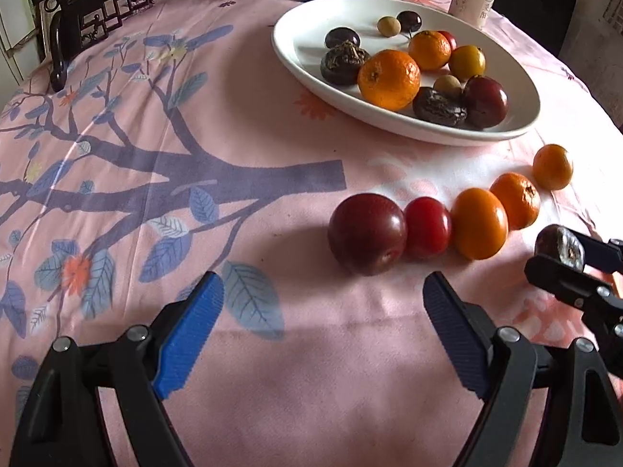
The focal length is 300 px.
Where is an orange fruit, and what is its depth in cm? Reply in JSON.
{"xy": [478, 213], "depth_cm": 13.7}
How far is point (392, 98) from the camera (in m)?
0.184
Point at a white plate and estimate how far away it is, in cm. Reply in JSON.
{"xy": [299, 32], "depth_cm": 25.1}
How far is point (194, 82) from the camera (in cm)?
22.4
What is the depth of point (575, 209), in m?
0.179
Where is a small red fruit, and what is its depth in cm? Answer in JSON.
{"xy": [427, 218], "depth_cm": 14.0}
